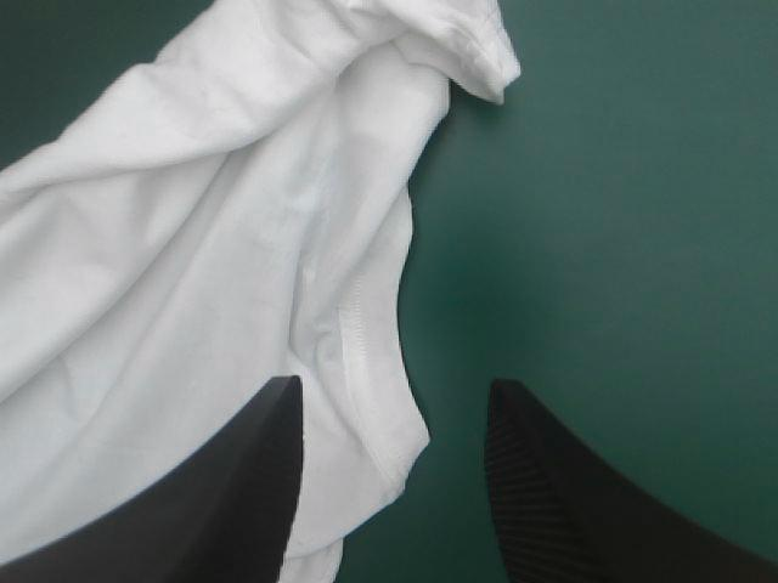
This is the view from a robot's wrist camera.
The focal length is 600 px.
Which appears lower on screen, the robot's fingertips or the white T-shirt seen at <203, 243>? the robot's fingertips
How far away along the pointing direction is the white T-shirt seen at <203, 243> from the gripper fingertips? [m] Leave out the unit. 0.144
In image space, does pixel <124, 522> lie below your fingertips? yes
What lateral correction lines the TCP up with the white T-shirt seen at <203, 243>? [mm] 81 left
